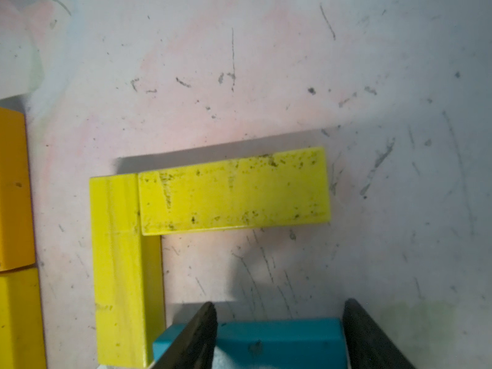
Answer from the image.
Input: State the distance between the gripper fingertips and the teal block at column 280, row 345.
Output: 13 millimeters
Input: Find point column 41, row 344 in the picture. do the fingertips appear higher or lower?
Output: higher
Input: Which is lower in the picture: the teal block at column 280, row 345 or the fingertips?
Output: the teal block at column 280, row 345
